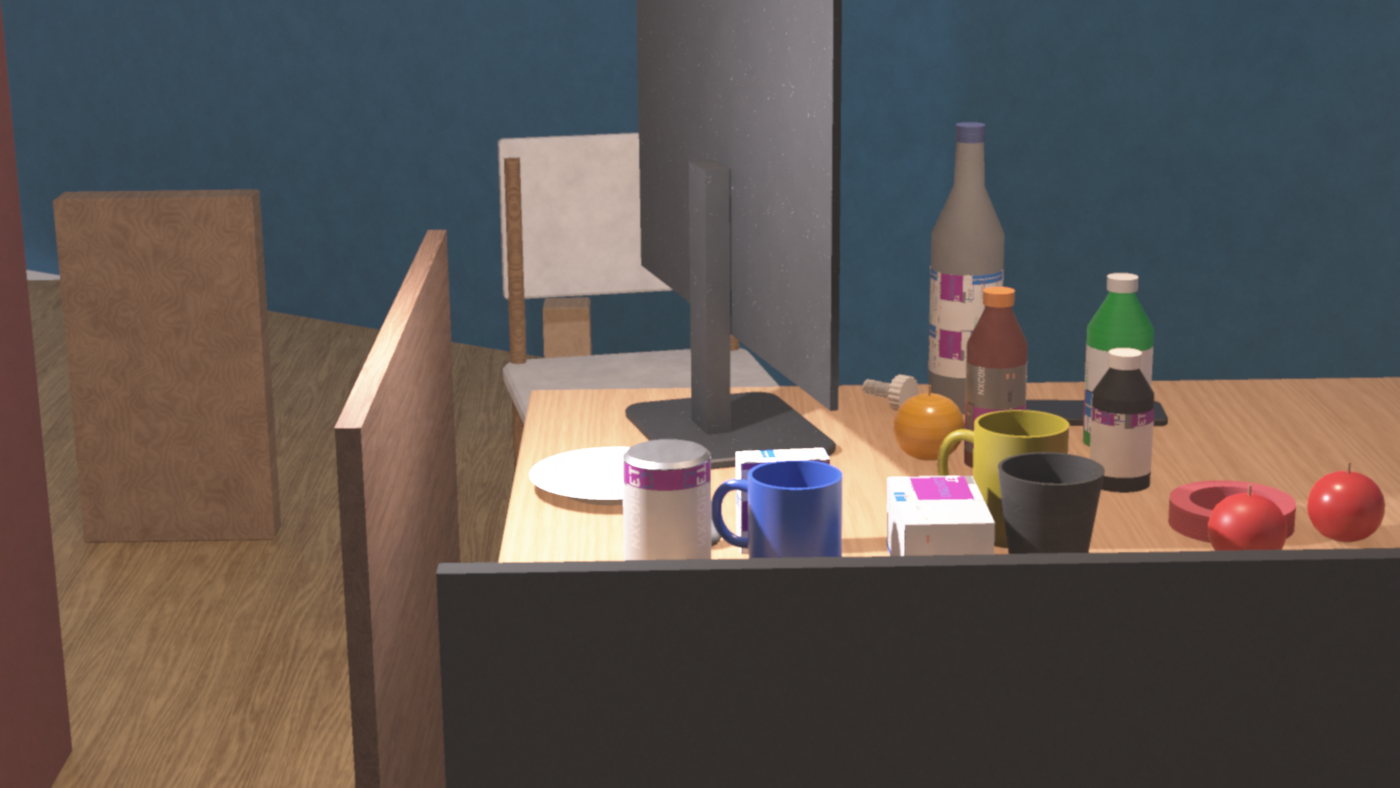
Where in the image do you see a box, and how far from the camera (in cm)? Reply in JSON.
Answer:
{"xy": [937, 517], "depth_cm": 181.1}

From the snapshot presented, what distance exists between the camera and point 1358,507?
189.6 centimetres

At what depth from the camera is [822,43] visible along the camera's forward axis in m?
1.877

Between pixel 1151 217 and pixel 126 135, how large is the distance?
309.6cm

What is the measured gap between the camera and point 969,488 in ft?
6.175

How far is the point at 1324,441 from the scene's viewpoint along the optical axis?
221.4 cm

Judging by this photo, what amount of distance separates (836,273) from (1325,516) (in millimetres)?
474

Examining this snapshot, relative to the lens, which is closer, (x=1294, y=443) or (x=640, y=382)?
(x=1294, y=443)

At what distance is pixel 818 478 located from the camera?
188.0cm

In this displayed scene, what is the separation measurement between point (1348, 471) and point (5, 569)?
6.301 ft

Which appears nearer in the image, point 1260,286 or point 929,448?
point 929,448

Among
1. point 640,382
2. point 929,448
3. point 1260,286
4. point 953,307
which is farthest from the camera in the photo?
point 1260,286

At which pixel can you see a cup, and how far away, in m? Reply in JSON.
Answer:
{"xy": [1049, 502], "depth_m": 1.806}

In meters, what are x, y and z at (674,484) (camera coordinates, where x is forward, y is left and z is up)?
(1.808, 0.021, -0.074)

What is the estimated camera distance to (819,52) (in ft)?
6.187

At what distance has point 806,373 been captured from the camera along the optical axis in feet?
6.541

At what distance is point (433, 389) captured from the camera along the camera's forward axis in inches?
87.35

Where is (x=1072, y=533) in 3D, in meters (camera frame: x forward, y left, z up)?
(1.820, -0.308, -0.115)

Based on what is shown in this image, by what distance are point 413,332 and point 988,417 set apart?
21.10 inches
